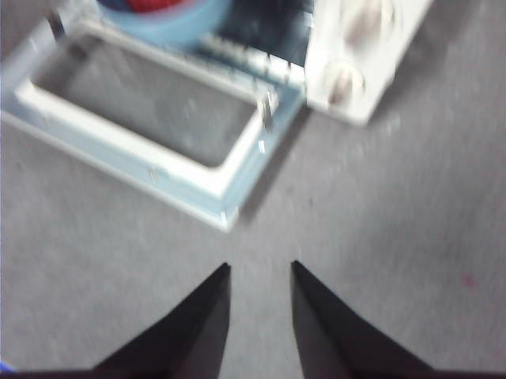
Question: How far does the hand need to go straight ahead to be even with the blue bowl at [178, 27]? Roughly is fine. Spell it out.
Answer: Eight inches.

Question: How far above or below the gripper's pointing line does the blue bowl sit in the in-hand camera? Roughly is fine. Spell it out.
Answer: Three inches up.

Question: Left or right of the gripper: the blue bowl?
Answer: Left.

